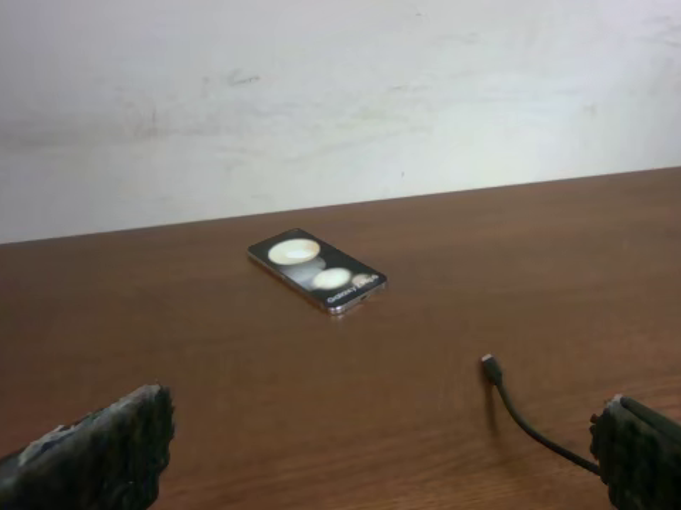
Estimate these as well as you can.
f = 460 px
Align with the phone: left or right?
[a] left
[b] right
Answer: [a]
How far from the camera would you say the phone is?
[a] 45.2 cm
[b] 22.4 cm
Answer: [a]
